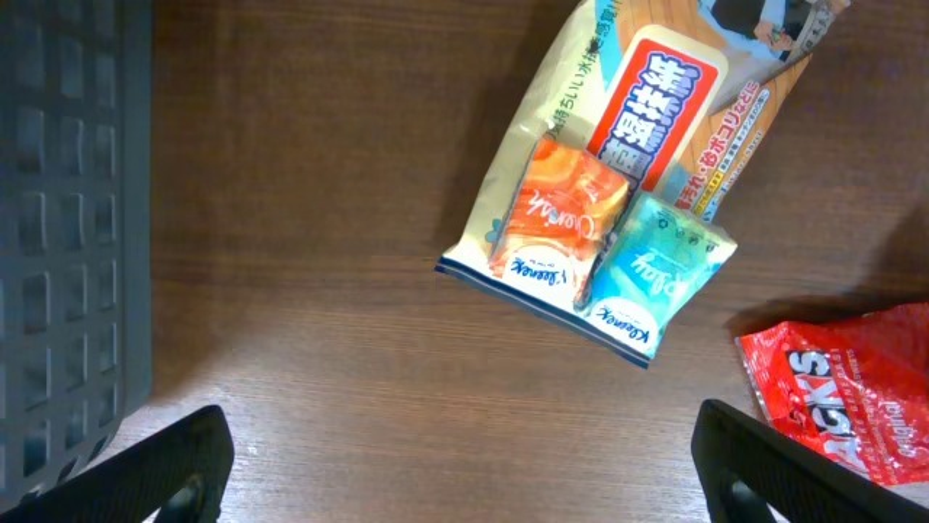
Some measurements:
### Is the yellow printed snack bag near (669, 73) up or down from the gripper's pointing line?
up

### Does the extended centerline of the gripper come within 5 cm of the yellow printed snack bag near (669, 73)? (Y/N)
N

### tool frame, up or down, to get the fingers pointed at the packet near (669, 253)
down

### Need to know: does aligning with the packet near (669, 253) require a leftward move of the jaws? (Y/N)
N

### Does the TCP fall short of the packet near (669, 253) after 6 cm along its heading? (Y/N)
Y

